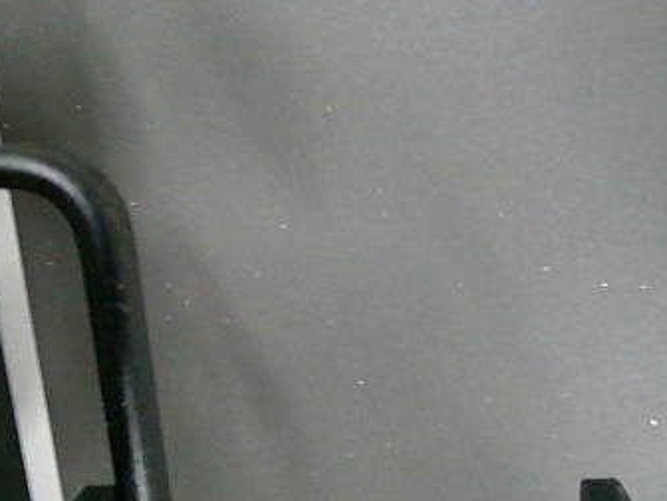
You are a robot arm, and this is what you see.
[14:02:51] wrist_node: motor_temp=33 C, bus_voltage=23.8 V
(1) Give me the range from the camera to the spot at (316, 118).
Solution: 10.8 in
(2) Estimate the distance that separates the spot @ (126, 392) and the spot at (237, 376).
Solution: 6.2 in
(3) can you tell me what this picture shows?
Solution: a plain grey surface dotted with tiny white specks, with a glossy black bent bar and a pale strip on the left and a bit of something black at the bottom right.
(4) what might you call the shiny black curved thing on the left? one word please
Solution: bar
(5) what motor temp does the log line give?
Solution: 33 c
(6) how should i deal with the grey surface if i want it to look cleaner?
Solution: try wiping it gently with a soft cloth to see if the white specks come off.
(7) How far is the spot at (332, 150) beyond the spot @ (126, 392) as seen from the camera?
Solution: 5.3 in
